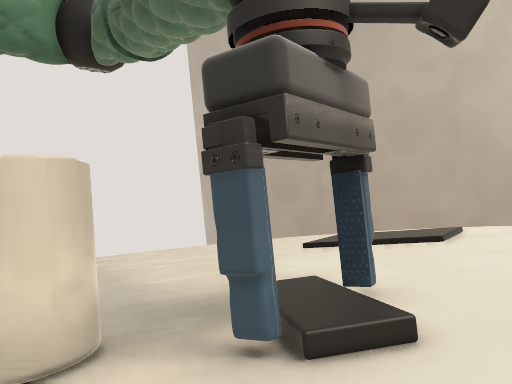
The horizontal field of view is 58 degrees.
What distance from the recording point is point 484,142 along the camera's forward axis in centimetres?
293.2

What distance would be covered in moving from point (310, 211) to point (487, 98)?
1474mm

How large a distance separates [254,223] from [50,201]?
9.1cm

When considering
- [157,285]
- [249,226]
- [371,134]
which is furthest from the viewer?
[157,285]

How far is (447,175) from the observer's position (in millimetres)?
3062

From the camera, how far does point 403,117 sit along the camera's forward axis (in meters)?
3.215

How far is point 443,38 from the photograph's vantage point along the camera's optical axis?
0.232 m

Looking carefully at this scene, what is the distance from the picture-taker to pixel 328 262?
0.486 metres

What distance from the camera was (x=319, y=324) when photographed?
0.191 m

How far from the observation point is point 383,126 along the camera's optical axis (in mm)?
3297

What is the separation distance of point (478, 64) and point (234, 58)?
317.9 centimetres

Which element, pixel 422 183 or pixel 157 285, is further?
pixel 422 183

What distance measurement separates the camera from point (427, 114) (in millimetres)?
3124

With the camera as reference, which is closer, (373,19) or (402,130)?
(373,19)

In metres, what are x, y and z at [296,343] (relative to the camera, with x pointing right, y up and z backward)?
(0.017, -0.064, -0.195)

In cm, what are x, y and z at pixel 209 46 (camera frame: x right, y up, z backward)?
(-42.4, 132.8, -418.0)

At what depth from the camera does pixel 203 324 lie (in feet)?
0.869

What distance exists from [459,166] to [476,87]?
51.6 centimetres

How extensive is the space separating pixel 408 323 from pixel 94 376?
133mm

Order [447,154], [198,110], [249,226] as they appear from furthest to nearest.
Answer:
[198,110], [447,154], [249,226]

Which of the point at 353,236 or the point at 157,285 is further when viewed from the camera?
the point at 157,285

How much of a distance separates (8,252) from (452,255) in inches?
15.22

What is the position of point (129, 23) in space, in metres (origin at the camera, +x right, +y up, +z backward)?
(-0.130, 0.174, -0.472)
